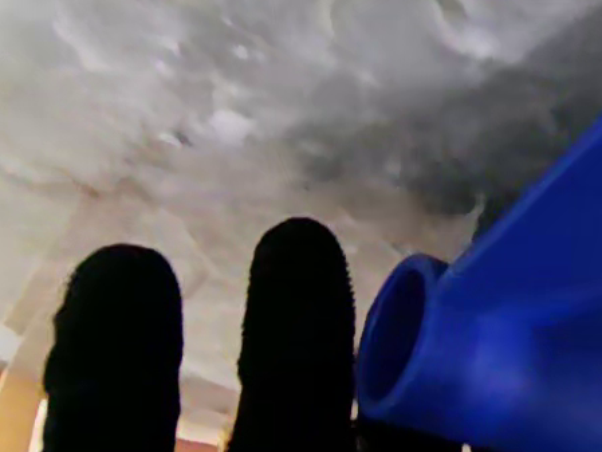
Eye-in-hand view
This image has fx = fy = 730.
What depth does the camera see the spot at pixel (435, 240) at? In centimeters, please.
Estimated at 13.7 centimeters.
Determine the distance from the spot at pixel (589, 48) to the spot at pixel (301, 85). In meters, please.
Close to 0.040 meters.
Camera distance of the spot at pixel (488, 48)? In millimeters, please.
About 87 millimeters from the camera.
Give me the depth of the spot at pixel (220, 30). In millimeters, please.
I'd estimate 98 millimeters.
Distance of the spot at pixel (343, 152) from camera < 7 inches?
Yes.
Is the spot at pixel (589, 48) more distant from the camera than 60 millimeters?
Yes.
